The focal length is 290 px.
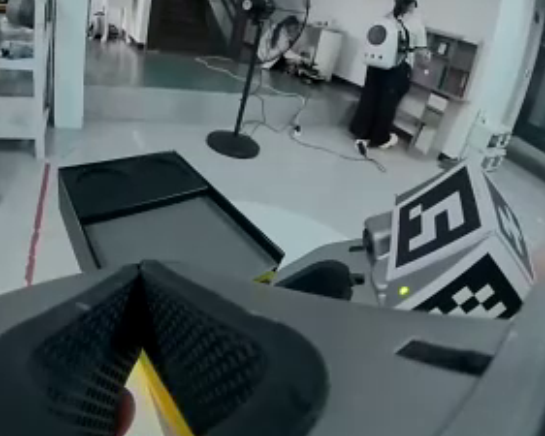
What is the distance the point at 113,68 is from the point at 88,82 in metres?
0.544

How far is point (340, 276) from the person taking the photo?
0.247 meters

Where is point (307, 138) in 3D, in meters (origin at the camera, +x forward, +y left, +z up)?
(2.889, -0.357, 0.737)

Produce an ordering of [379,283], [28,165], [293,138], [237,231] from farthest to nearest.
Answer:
[293,138], [28,165], [237,231], [379,283]

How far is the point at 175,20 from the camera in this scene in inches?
142.03

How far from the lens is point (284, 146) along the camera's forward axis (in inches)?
103.21

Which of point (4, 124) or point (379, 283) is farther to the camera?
point (4, 124)

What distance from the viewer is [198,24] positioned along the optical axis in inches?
152.52

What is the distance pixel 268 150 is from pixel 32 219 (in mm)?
1859

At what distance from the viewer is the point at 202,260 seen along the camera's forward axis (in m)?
0.343

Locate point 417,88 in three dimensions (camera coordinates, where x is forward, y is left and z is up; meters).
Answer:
(3.293, -1.758, 1.328)

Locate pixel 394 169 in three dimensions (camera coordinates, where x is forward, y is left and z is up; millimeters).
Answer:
(2948, -1172, 402)

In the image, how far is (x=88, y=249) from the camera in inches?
11.04

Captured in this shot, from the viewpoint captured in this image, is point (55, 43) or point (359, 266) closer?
point (359, 266)

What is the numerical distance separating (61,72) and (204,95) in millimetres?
1247

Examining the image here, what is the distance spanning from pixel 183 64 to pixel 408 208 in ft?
11.121

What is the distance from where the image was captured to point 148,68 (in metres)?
2.445

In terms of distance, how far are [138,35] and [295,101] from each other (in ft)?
7.527

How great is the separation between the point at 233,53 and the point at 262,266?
4468 millimetres

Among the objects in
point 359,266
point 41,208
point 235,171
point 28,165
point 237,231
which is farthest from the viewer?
point 235,171

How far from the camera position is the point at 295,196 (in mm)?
2047

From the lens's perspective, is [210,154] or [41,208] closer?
[41,208]

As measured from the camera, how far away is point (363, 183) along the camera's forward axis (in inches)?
99.35
